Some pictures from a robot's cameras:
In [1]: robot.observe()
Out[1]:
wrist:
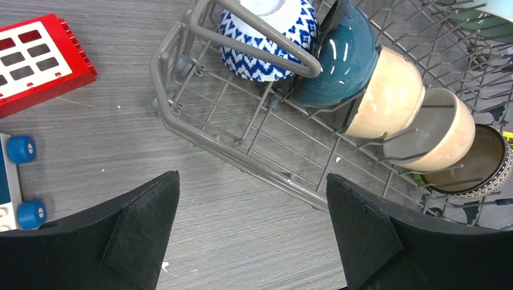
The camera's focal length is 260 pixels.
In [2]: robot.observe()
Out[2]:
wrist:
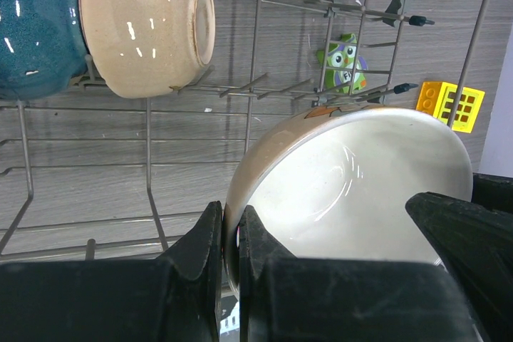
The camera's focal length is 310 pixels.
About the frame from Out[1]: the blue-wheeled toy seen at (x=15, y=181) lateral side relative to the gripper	left
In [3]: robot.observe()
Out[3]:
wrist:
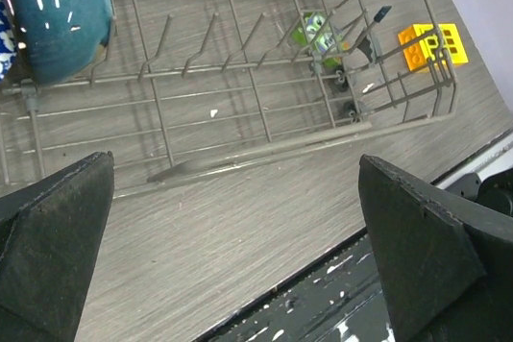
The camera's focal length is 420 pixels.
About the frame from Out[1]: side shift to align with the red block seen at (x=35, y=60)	left 8.1 inches
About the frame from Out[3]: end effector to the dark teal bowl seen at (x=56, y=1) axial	6.0 inches
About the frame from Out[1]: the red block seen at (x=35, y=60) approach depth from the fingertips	5.4 inches
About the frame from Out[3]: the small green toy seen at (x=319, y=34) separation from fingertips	14.8 inches
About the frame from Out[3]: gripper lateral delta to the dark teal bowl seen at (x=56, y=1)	left 4.7 inches
